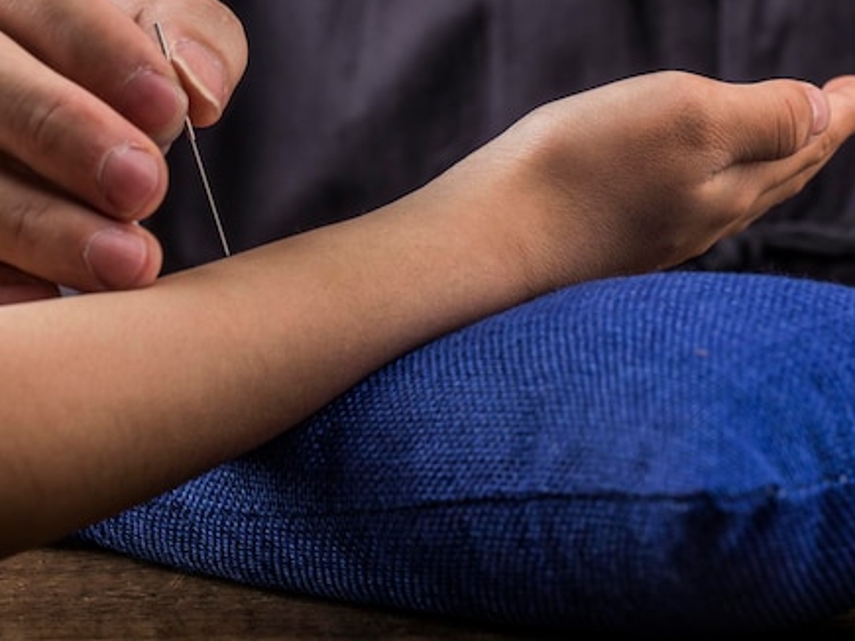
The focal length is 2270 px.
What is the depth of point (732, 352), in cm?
32.8
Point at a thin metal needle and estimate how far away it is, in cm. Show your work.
Position in the image: (195, 148)
Endpoints: (156, 22), (227, 254)
Apparent size = √((227 − 156)² + (254 − 22)²) = 243 px
Physical size ≈ 4.3 cm
Depth = focal length × physical size ÷ apparent size = 2270 × 4.3 ÷ 243 = 40.2 cm
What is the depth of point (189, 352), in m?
0.342
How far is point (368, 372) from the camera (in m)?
0.360
